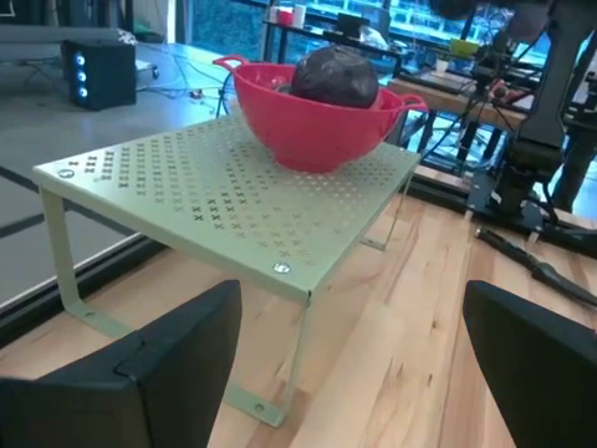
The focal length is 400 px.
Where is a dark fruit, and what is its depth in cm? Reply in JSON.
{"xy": [333, 76], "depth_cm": 28.4}
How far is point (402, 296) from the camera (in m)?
0.456
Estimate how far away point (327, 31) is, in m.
3.701
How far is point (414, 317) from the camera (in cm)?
42.7
